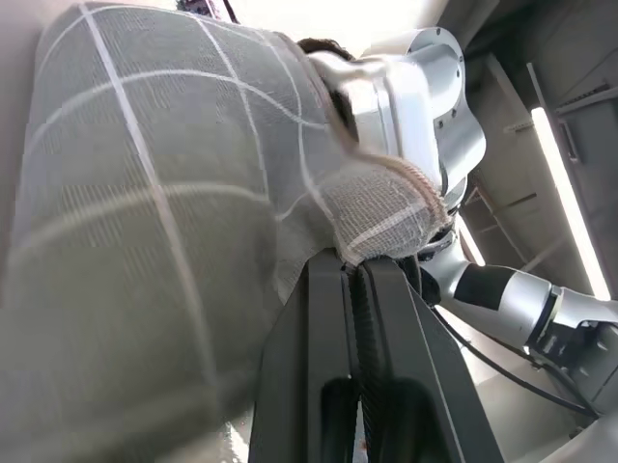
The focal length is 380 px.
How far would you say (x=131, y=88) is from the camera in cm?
9.8

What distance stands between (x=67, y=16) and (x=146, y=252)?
0.297ft

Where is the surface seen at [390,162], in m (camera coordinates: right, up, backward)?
(0.020, 0.018, -0.097)

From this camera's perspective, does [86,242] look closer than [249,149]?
Yes

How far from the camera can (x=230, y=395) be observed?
74mm

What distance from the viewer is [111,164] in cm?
8.5

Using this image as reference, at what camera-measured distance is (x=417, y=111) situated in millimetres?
127

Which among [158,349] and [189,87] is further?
[189,87]

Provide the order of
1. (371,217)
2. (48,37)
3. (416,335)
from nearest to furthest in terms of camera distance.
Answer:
(416,335), (371,217), (48,37)

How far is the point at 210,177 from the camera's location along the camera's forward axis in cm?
9.2

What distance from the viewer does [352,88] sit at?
0.13 meters

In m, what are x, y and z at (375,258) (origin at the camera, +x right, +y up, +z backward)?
(0.015, -0.006, -0.086)

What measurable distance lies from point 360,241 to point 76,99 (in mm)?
81

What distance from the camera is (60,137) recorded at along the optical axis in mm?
92

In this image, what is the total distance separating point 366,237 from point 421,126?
6.2cm

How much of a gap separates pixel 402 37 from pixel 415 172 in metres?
0.15

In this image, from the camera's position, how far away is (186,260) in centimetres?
8.0

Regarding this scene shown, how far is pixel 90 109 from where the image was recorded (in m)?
0.09

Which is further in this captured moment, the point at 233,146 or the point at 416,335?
the point at 233,146

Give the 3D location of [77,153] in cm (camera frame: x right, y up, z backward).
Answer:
(-5.4, 1.9, -8.8)

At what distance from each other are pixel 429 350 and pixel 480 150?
218mm

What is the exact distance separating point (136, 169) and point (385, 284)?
0.06m

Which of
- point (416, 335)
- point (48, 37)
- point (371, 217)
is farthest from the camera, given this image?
point (48, 37)
